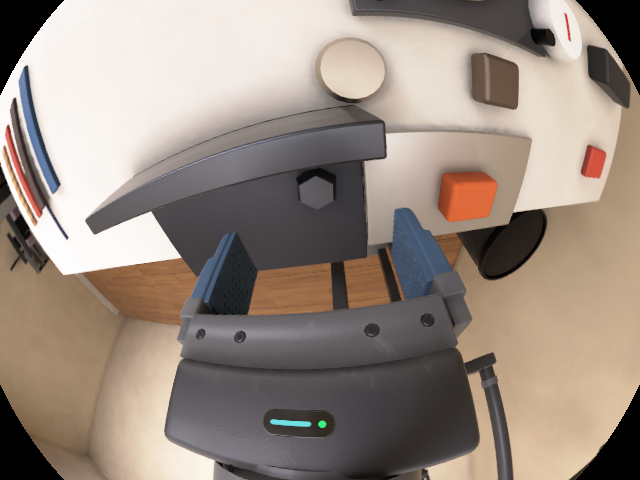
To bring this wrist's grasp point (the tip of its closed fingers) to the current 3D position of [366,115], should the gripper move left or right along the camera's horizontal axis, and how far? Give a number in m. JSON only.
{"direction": "right", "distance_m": 0.026}

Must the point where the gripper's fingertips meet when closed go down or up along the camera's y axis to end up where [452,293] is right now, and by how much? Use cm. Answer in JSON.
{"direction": "down", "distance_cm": 1.7}

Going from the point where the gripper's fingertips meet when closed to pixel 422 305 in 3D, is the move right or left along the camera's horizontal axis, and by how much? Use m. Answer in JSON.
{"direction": "right", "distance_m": 0.034}

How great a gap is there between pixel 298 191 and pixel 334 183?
1.32 inches

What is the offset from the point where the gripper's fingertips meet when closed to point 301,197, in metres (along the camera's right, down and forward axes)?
(-0.015, -0.041, 0.057)

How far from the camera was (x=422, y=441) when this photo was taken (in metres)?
0.030

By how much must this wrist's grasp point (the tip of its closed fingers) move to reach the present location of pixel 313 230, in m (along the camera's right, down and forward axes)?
(-0.006, -0.013, 0.102)

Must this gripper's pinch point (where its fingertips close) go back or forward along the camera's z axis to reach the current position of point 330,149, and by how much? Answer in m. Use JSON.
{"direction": "back", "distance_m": 0.040}

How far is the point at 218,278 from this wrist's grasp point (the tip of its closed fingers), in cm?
6.3

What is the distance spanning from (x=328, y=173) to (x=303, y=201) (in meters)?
0.034

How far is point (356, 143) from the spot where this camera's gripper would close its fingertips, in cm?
6.5

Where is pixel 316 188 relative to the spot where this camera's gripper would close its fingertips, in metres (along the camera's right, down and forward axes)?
(-0.002, -0.048, 0.051)

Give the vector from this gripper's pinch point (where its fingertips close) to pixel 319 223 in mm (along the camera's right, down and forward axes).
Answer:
(1, -20, 96)

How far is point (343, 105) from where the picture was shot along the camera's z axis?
0.493 feet

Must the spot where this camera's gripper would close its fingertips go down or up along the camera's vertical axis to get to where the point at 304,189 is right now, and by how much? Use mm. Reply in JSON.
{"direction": "up", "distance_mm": 47}

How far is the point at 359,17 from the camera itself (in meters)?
0.097

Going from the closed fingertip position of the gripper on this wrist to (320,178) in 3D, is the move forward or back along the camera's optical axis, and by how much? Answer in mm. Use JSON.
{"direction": "forward", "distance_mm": 44}

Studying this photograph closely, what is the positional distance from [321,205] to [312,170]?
3.4cm

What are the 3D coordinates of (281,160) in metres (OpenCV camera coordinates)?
(-0.018, -0.038, 0.095)

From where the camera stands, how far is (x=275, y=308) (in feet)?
5.675
